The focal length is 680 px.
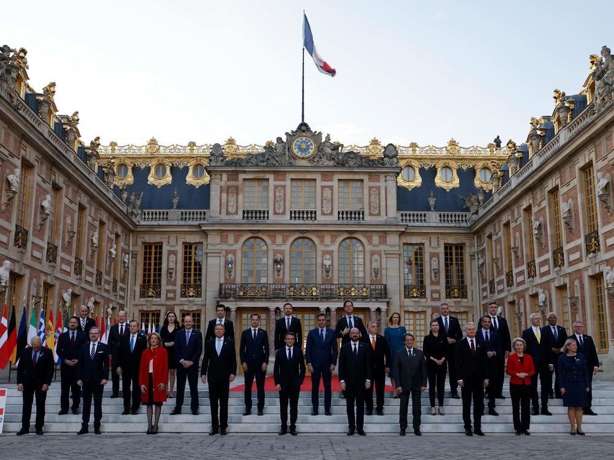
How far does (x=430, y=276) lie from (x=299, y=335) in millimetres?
17833

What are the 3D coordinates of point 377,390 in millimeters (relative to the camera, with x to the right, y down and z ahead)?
(1171, 2646, 11266)

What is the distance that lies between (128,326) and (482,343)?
19.6 ft

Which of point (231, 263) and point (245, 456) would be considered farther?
point (231, 263)

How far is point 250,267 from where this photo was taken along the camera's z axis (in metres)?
28.1

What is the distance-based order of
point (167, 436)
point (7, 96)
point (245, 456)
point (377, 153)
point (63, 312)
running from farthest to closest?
point (377, 153), point (63, 312), point (7, 96), point (167, 436), point (245, 456)

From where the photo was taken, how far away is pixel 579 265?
61.0 ft

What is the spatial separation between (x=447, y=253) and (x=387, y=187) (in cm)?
395

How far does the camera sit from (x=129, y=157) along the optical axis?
3212cm

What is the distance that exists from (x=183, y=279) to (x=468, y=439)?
20318mm

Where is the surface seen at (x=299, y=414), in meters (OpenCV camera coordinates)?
(-0.12, 3.03, 11.23)

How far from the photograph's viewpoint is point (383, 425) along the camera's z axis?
35.1 ft

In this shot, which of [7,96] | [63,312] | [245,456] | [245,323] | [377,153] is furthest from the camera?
[377,153]

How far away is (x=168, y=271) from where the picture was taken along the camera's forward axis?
28.7 m

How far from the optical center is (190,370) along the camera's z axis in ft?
36.7

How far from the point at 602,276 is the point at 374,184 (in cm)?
1253

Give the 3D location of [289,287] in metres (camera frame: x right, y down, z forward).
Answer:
(-0.71, 2.31, 27.55)

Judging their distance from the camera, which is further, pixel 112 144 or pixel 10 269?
pixel 112 144

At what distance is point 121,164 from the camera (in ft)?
105

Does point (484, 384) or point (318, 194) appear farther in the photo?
point (318, 194)

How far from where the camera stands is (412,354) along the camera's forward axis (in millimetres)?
10445

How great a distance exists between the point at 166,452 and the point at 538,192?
1663cm

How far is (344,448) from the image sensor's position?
882 centimetres
